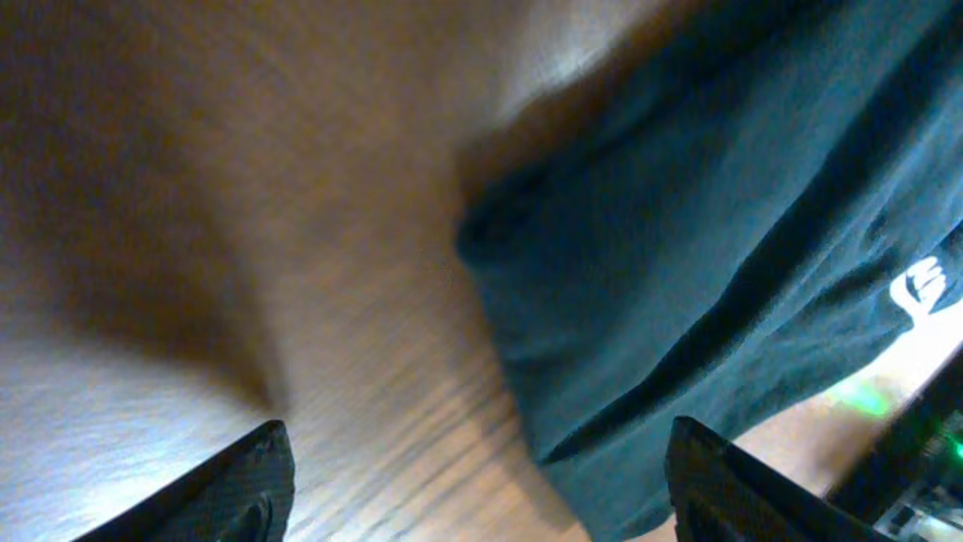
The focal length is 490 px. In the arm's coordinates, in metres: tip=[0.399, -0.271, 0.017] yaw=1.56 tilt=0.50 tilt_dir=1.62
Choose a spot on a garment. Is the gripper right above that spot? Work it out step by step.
Garment: pixel (686, 255)
Spot straight below the gripper: (427, 372)
Gap right in the picture ≈ 0.061 m
Gap up in the picture ≈ 0.026 m
Picture right, in the arm's axes = (cos(yaw), sin(yaw)) = (cos(1.56), sin(1.56)) = (0.011, 1.000)
Picture up, in the arm's axes = (-sin(yaw), cos(yaw)) = (-1.000, 0.011)
Move = gap right × picture right + gap up × picture up = 0.061 × (0.011, 1.000) + 0.026 × (-1.000, 0.011) = (-0.025, 0.061) m
Target = tip + move = (0.399, -0.271) + (-0.025, 0.061) = (0.374, -0.210) m
Length of the move = √((-0.025)² + 0.061²) = 0.066 m
Lined up (within 0.02 m)? 0.066 ≥ 0.02, so no
